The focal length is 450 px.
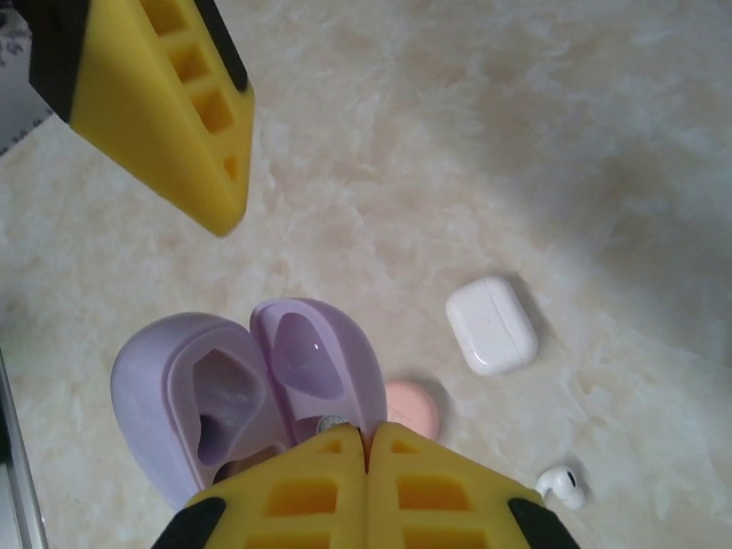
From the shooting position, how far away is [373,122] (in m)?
0.375

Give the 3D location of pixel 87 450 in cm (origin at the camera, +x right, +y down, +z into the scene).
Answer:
(-22.0, 13.5, 35.1)

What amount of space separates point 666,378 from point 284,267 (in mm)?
264

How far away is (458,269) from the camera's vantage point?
0.311 meters

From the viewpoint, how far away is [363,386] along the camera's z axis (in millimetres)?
83

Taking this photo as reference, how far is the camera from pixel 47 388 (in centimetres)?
38.3

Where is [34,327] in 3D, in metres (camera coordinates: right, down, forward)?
(-0.306, 0.045, 0.411)

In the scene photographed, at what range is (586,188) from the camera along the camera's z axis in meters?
0.303

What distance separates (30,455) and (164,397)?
1.313 ft

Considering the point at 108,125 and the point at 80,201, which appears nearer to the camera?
the point at 108,125

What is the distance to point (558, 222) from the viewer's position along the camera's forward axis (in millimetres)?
301

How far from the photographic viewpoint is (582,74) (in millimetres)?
333

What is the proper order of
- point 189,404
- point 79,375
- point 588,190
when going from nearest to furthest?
point 189,404 < point 588,190 < point 79,375

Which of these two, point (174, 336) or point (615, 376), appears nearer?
point (174, 336)

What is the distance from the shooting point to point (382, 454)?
0.076 metres

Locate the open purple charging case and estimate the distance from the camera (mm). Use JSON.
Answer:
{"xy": [246, 383], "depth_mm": 86}

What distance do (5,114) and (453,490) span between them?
713mm

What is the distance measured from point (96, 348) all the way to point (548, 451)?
360mm
